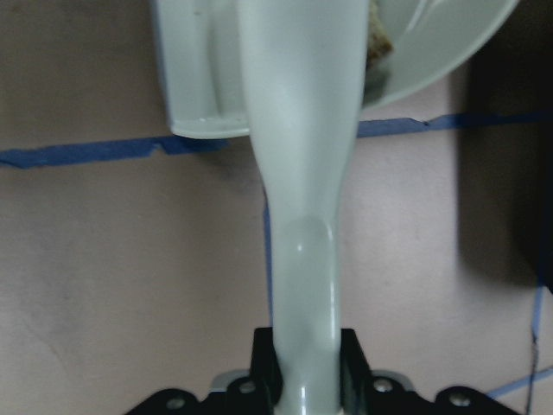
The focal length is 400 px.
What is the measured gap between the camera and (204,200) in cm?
22.5

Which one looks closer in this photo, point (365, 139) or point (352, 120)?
point (352, 120)

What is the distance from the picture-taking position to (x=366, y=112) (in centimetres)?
25.1

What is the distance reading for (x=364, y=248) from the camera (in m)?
0.270

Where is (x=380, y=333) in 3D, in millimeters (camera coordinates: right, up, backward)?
(73, -89, -289)

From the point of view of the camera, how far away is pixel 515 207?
0.313 m

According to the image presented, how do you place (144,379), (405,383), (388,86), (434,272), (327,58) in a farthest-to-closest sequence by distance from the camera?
(434,272)
(144,379)
(388,86)
(327,58)
(405,383)

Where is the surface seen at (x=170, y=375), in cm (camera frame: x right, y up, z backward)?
(-6.4, -9.9, -23.8)

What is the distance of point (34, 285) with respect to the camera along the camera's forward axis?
20.3 centimetres

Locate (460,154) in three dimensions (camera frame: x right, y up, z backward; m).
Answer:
(0.128, 0.039, -0.283)

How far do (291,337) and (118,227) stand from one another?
120 millimetres

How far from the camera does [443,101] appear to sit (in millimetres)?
270

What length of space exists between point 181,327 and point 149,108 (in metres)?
0.125

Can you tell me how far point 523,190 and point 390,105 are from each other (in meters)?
0.142

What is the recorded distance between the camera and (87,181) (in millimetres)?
202

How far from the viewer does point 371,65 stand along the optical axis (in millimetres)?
199

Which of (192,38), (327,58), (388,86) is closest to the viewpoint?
(327,58)

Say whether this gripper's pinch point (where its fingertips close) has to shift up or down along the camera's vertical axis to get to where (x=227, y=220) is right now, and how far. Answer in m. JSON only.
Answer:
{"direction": "up", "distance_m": 0.051}

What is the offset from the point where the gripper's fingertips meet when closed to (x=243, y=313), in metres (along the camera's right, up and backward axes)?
(-0.034, -0.007, -0.087)

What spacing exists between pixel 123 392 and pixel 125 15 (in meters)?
0.203

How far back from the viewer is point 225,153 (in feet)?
0.737

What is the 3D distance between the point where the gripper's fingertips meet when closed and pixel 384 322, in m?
0.145

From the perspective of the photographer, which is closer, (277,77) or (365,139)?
(277,77)

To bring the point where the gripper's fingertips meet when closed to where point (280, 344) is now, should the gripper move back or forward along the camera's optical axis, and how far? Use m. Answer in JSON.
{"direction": "back", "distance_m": 0.019}

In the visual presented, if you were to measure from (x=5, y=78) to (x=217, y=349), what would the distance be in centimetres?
18.1

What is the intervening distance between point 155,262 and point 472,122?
9.11 inches
